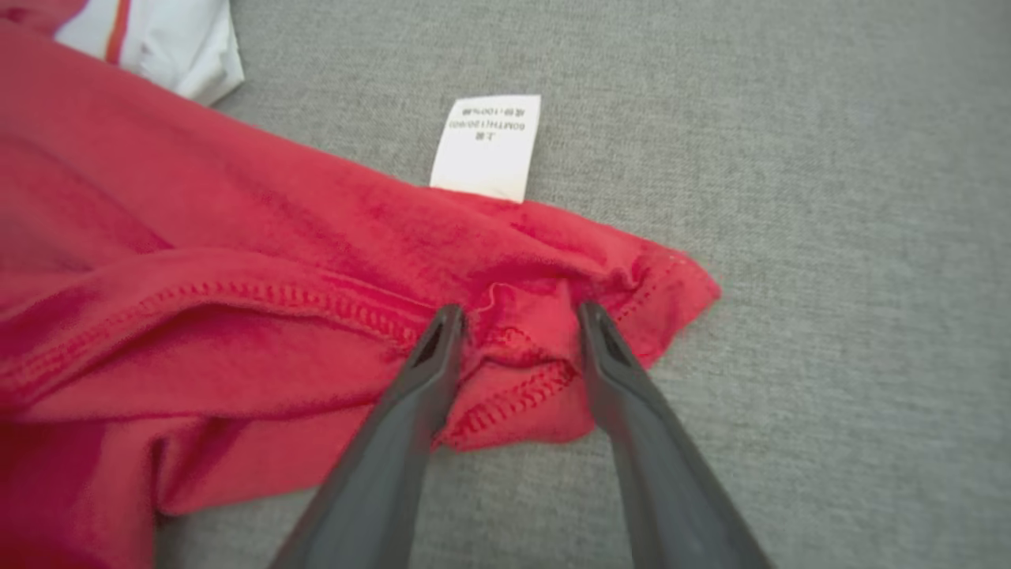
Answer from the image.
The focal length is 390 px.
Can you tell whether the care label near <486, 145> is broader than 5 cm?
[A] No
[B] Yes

[A]

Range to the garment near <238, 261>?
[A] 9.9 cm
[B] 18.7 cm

[A]

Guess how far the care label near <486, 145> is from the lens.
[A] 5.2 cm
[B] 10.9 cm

[B]

